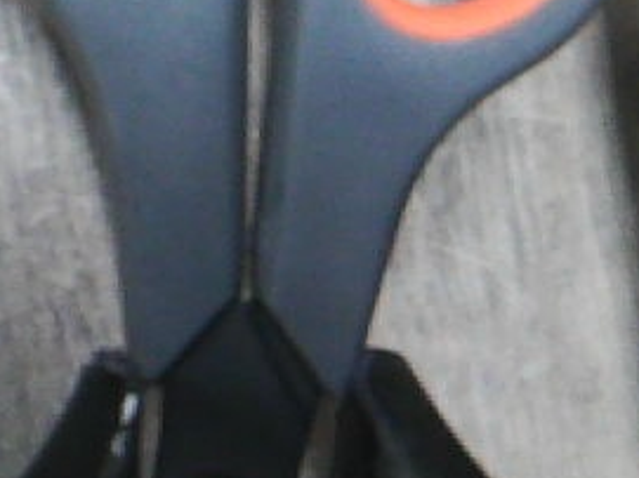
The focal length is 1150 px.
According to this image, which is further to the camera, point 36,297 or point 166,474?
point 36,297

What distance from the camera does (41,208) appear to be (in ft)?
0.437

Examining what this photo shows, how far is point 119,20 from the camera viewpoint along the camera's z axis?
0.323ft

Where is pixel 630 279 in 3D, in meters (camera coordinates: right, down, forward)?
(0.041, 0.005, 0.160)

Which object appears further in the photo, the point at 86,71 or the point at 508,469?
the point at 508,469

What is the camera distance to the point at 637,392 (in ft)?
0.531

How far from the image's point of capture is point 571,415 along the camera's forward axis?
159 millimetres

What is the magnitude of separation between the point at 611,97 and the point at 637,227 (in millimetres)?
18

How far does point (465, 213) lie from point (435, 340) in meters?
0.017

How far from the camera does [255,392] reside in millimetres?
110

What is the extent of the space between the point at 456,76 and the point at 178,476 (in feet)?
0.151

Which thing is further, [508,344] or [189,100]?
[508,344]

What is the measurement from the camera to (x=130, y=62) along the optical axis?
0.100 m

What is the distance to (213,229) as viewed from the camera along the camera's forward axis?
0.105m

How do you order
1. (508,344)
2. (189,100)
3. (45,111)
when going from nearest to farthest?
(189,100) → (45,111) → (508,344)

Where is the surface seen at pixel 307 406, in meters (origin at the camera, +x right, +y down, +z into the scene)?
(-0.001, 0.016, 0.112)

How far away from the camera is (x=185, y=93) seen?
0.101 meters

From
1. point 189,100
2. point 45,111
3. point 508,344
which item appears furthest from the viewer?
point 508,344

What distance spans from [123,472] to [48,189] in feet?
0.131

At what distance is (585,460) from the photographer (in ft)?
0.525

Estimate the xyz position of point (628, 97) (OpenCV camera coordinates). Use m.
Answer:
(0.041, -0.019, 0.158)

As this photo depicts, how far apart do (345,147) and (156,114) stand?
0.057 ft

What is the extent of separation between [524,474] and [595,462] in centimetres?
1.0
